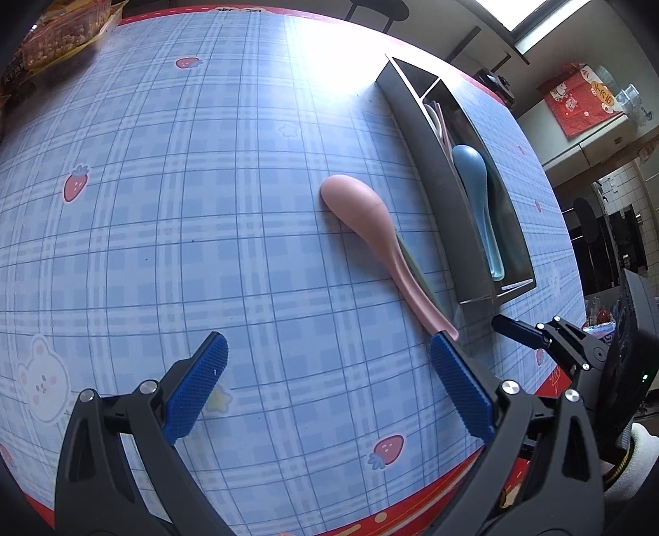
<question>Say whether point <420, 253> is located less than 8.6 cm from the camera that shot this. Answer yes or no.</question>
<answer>no</answer>
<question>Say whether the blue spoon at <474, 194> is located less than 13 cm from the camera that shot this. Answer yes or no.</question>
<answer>no</answer>
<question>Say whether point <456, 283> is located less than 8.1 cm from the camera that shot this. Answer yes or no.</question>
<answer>no</answer>
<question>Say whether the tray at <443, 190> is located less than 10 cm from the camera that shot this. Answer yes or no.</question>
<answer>no</answer>
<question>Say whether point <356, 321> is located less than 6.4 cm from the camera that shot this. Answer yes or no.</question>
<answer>no</answer>
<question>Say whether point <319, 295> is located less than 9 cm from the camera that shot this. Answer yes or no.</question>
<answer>no</answer>
